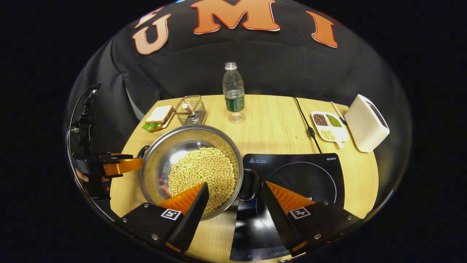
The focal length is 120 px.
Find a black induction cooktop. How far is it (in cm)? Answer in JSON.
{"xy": [307, 174], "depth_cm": 21.6}
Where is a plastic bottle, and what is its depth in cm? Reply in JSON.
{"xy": [232, 80], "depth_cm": 28.2}
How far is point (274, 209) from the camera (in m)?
0.10
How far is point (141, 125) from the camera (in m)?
0.45
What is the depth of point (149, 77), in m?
0.49
